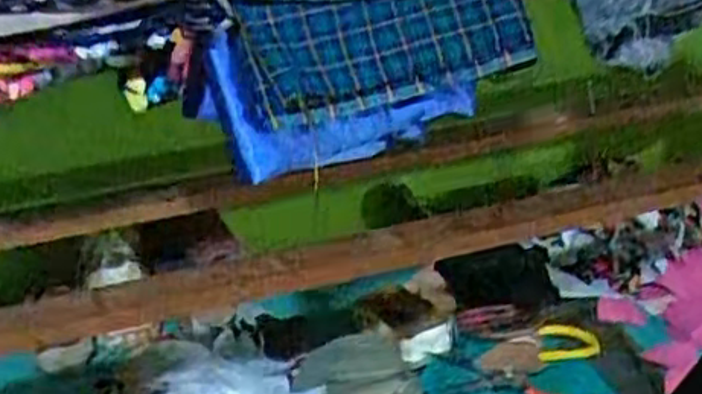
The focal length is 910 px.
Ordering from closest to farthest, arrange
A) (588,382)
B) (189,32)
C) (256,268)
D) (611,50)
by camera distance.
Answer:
(189,32) → (611,50) → (256,268) → (588,382)

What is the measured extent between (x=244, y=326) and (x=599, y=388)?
0.391 meters

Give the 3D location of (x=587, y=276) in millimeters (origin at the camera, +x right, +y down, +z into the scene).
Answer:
(283, 95, 1093)

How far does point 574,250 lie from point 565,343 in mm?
134

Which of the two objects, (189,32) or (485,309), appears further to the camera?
(485,309)

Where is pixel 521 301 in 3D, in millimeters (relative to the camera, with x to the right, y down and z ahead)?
(200, 123, 1069)

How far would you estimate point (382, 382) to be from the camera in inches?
36.83

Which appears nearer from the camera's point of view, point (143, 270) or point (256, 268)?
point (256, 268)

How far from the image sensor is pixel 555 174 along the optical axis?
3.919ft

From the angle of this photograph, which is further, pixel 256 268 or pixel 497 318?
pixel 497 318

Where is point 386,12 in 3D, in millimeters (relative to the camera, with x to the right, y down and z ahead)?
(24, -128, 628)

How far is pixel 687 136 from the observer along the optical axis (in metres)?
1.038

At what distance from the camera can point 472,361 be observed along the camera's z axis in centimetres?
96.1

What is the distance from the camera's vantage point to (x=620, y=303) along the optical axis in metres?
1.070

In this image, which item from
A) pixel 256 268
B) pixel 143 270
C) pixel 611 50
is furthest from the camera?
pixel 143 270

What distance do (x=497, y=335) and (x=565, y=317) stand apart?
0.092 m

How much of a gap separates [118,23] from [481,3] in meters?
0.252

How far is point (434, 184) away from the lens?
3.576 ft

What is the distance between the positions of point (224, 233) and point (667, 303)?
522mm

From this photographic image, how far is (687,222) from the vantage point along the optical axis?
3.570ft

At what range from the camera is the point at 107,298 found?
2.449 feet

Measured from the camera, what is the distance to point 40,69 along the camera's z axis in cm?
56.7

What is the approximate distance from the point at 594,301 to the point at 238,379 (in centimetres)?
42.5
